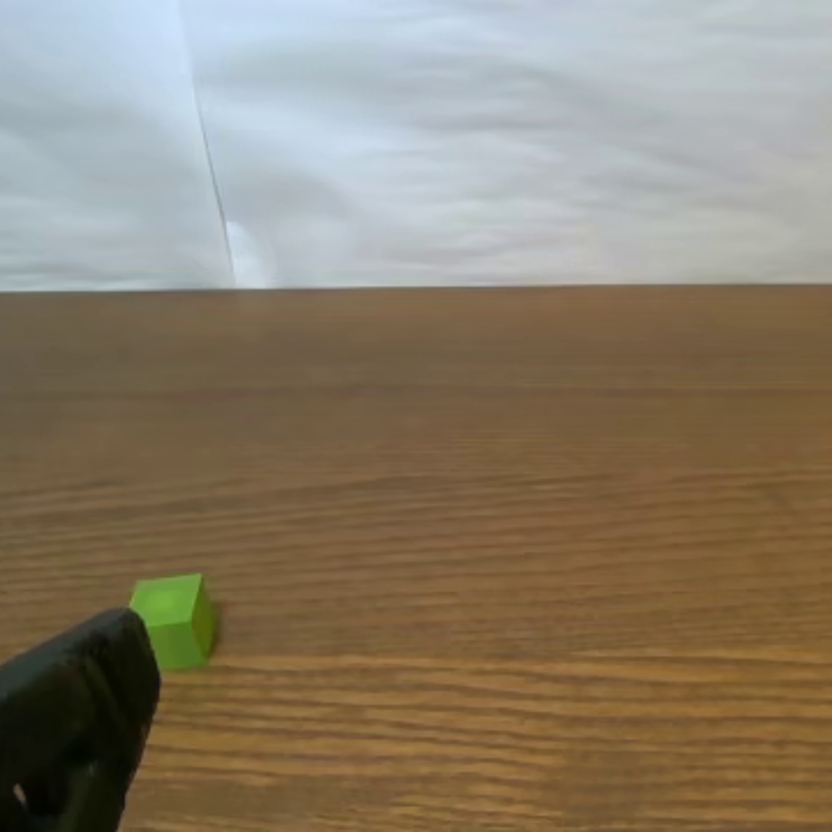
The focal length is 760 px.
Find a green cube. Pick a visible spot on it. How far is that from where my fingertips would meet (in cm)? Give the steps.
Where the fingertips would meet: pixel (528, 648), depth ≈ 9.8 cm
Green cube: pixel (174, 622), depth ≈ 29.2 cm
Forward = object depth - fingertip depth = 29.2 - 9.8 = 19.4 cm
Right of the fingertips ≈ -13.7 cm
Down from the fingertips ≈ 4.8 cm
Total distance = √(forward² + right² + down²) = √(19.4² + (-13.7)² + 4.8²) = 24.2 cm
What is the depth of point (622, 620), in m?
0.326
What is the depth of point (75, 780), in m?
0.085
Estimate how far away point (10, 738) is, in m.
0.071
